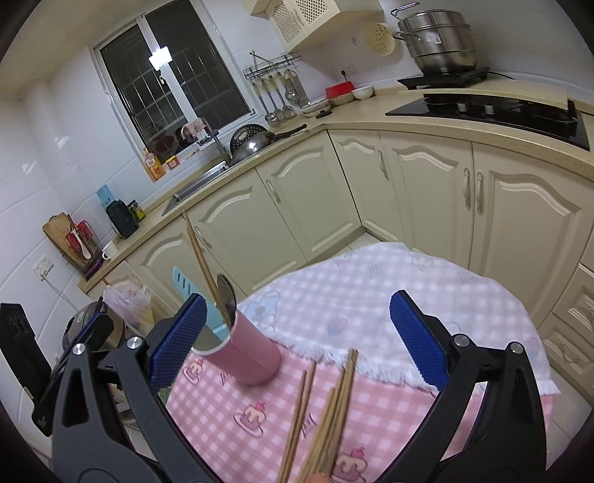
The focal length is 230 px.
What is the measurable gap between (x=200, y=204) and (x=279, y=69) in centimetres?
116.5

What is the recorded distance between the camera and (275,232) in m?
1.254

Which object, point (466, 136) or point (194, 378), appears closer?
point (194, 378)

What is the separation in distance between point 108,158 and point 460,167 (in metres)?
1.951

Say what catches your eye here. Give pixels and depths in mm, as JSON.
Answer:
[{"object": "loose chopsticks", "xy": [327, 416], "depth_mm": 199}, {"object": "bagged bin", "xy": [130, 305], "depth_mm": 925}, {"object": "cup", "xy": [245, 357], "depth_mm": 241}]

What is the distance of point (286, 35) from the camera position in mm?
1192

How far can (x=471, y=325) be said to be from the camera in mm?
204

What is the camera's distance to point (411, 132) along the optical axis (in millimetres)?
643

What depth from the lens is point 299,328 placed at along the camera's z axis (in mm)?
325

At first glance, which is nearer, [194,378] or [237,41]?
[194,378]

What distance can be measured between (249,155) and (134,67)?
49.74 inches

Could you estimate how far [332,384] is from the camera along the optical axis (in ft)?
0.772

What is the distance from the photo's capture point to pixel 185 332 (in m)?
0.085

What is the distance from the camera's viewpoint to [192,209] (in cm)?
103.3

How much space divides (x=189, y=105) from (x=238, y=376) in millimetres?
1708

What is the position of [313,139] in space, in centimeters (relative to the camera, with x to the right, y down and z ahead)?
(7.5, -46.9, 113.4)

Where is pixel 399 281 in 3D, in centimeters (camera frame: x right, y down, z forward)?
(15.0, 7.8, 31.3)

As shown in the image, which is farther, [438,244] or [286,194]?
[286,194]
